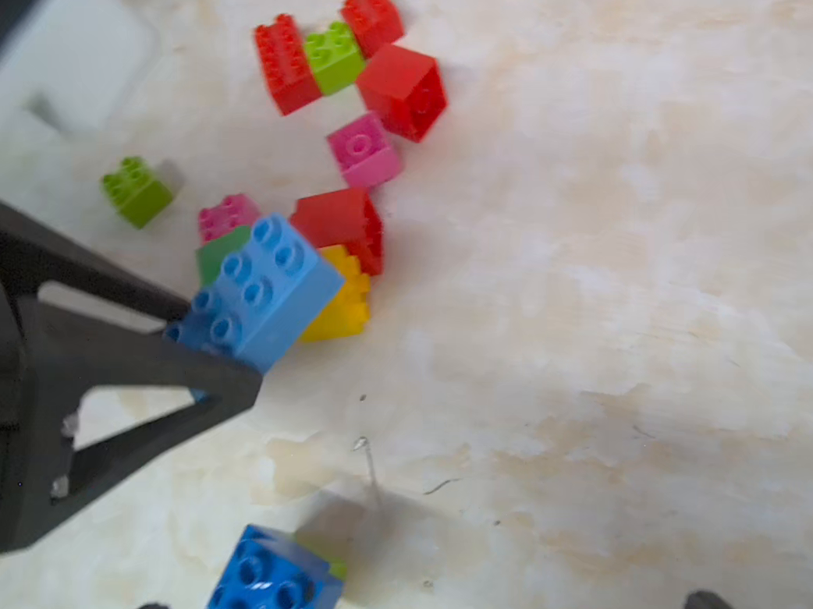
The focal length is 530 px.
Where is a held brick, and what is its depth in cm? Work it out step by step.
Location: (267, 290)
Edge pixels: (219, 269), (299, 337)
Size in pixels = sqrt((299 - 219)^2 + (337 - 269)^2) = 105 px
Physical size ≈ 3.6 cm
Depth = focal length * physical size / size in pixels = 530 * 3.6 / 105 = 18.2 cm
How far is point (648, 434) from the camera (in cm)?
21.7
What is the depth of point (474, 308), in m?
0.261
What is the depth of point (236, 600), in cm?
17.5
